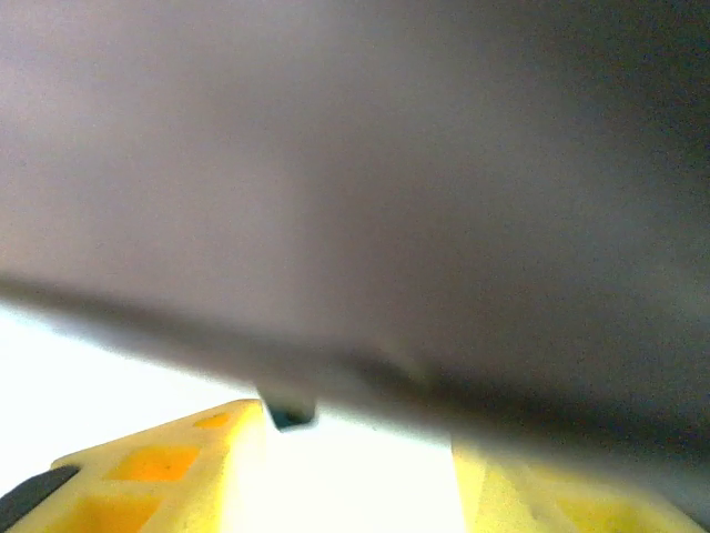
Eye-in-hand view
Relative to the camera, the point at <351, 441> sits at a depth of 10.8 centimetres.
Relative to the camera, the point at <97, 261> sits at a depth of 13.5 centimetres.
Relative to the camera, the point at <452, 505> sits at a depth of 10.0 centimetres.
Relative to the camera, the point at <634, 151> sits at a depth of 8.3 centimetres.
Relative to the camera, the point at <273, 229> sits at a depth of 11.3 centimetres.
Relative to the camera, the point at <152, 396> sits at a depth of 13.0 centimetres.
